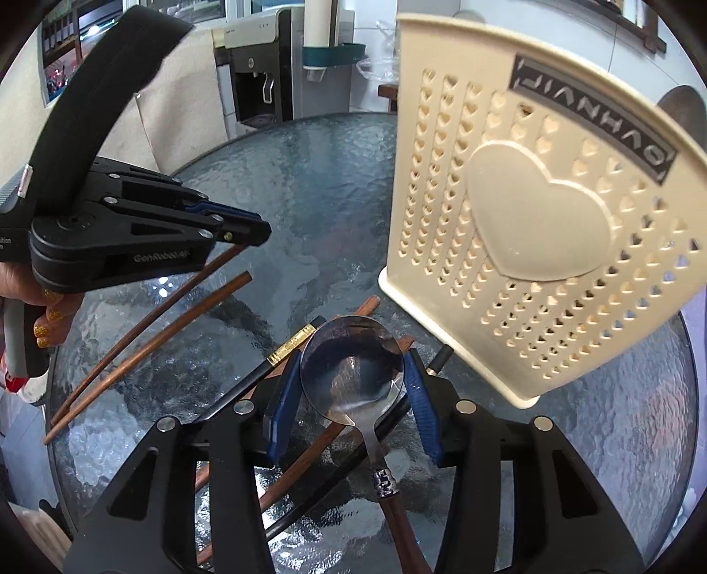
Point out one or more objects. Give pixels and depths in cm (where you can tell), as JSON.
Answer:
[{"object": "spoon", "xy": [351, 369], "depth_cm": 11.5}, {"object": "gold band", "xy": [292, 345]}]

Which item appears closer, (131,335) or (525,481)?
(525,481)

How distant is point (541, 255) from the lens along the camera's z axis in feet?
0.252

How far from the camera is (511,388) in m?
0.128

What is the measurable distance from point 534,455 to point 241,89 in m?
1.054

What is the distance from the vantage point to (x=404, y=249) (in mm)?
141

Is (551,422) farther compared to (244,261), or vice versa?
(244,261)

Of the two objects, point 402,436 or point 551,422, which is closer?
point 551,422

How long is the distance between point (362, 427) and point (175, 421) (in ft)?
0.258

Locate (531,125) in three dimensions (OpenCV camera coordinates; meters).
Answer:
(0.051, -0.046, 0.055)

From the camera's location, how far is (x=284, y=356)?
14.1 centimetres

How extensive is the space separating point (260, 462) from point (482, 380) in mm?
129

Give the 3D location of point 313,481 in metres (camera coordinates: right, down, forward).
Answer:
(-0.019, 0.096, 0.106)

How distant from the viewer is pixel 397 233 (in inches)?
5.50

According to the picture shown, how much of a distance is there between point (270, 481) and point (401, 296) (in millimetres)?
131

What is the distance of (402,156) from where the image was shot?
105mm

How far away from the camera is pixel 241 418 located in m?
0.070

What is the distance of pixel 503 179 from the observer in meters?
0.074
